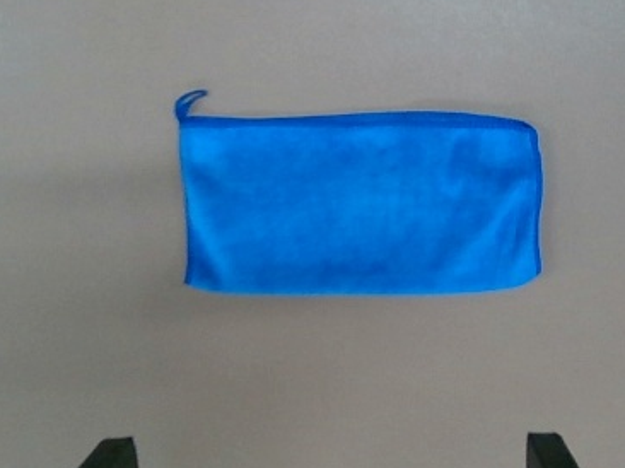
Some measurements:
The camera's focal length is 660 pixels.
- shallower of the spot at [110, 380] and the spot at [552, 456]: The spot at [552, 456]
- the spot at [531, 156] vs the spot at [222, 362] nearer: The spot at [531, 156]
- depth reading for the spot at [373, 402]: 59.1 centimeters
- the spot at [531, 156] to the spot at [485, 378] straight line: 19.9 centimeters
